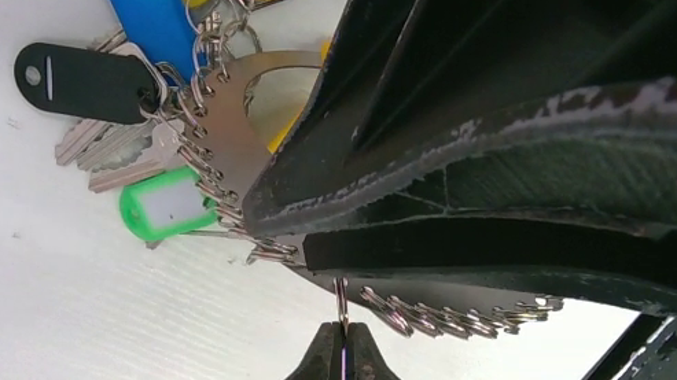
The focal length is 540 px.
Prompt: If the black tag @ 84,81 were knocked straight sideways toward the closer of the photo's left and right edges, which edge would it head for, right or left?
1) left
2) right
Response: 1

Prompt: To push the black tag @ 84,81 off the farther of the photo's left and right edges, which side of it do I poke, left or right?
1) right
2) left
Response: 2

